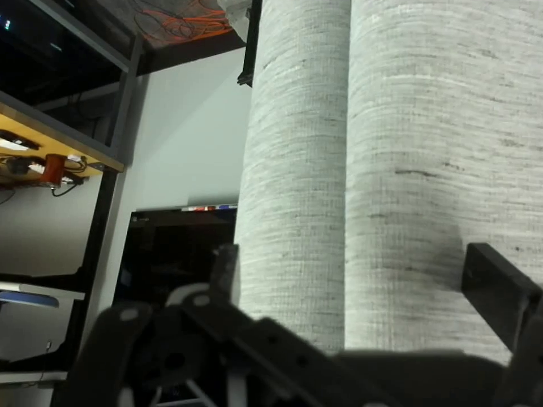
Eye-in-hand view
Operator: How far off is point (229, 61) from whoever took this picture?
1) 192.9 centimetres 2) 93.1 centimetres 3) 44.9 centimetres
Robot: 1) 192.9 centimetres
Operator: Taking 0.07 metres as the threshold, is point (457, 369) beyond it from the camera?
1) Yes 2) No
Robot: 1) Yes
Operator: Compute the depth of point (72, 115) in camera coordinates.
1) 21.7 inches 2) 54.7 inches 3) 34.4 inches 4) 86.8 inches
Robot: 4) 86.8 inches
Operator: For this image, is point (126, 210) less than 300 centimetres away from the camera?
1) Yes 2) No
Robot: 1) Yes
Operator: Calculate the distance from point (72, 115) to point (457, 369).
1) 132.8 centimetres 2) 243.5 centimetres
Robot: 2) 243.5 centimetres
